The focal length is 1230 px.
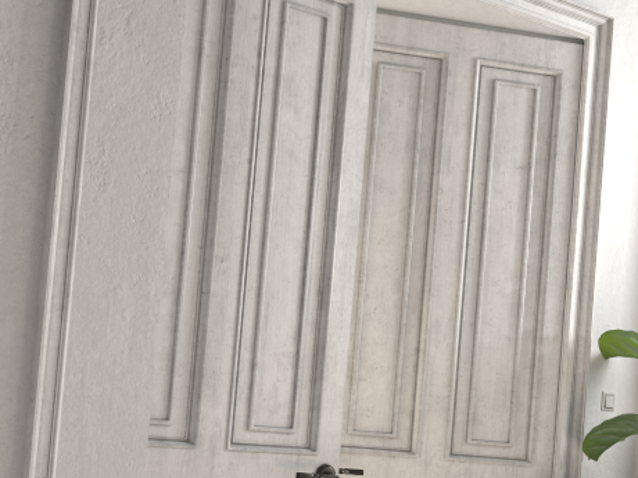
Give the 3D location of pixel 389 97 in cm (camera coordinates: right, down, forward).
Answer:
(28, -56, 497)

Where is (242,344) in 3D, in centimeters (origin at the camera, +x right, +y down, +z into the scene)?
(-26, 36, 412)

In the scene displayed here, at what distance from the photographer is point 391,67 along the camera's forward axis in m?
4.98

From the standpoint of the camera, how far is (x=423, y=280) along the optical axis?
491 centimetres

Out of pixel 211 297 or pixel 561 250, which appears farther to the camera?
pixel 561 250

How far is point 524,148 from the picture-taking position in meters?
5.08

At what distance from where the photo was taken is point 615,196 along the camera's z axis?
17.1ft

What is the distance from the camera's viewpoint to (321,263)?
4.34 meters

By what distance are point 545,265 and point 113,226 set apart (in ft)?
6.47

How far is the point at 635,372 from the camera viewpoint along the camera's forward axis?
206 inches

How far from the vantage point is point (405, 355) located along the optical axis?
4864 millimetres

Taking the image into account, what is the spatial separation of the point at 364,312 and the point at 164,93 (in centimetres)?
134

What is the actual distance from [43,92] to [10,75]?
0.11 meters

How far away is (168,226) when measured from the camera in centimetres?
399

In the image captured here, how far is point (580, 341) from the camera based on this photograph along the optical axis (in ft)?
16.5

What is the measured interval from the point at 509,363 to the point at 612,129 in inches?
43.1

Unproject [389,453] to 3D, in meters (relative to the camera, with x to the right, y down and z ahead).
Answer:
(0.28, 0.84, 4.78)

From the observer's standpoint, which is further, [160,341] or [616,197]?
[616,197]

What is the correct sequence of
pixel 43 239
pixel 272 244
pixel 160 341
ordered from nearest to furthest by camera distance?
pixel 43 239 → pixel 160 341 → pixel 272 244

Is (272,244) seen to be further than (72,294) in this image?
Yes

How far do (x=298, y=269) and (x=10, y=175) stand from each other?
3.60ft

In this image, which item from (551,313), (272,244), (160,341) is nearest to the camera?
(160,341)

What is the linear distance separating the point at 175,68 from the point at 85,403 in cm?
111
